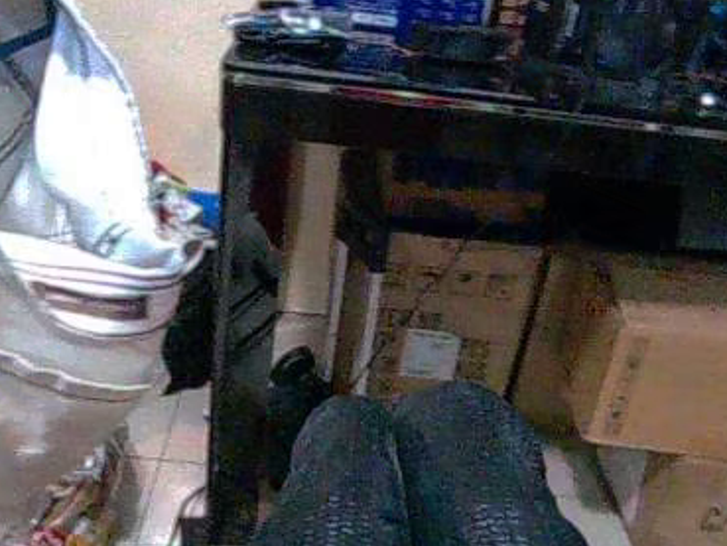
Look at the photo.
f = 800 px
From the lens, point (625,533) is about 1.23 metres away.
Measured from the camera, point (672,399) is 1.07 metres away.
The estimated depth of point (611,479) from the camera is 1.32 metres.
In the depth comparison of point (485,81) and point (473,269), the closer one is point (485,81).
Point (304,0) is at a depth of 1.32 metres.
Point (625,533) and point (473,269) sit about 0.47 metres from each other.
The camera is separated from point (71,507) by 1.02 metres.
